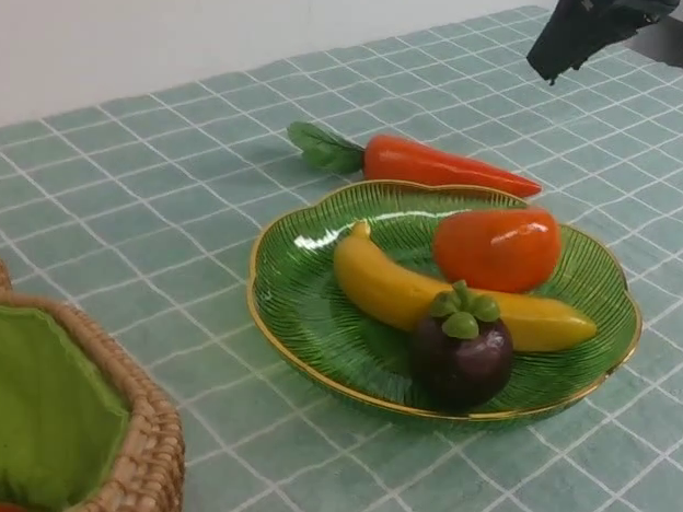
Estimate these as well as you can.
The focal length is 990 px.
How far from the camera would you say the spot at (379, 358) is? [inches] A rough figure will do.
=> Its depth is about 24 in.
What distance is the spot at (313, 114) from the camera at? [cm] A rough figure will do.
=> 90 cm or so.
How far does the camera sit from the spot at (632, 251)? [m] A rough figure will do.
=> 0.74 m, roughly.
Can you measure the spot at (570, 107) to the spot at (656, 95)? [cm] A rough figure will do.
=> Roughly 12 cm in a straight line.
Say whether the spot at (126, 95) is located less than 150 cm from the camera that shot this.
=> Yes.
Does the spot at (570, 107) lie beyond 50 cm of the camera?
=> Yes.
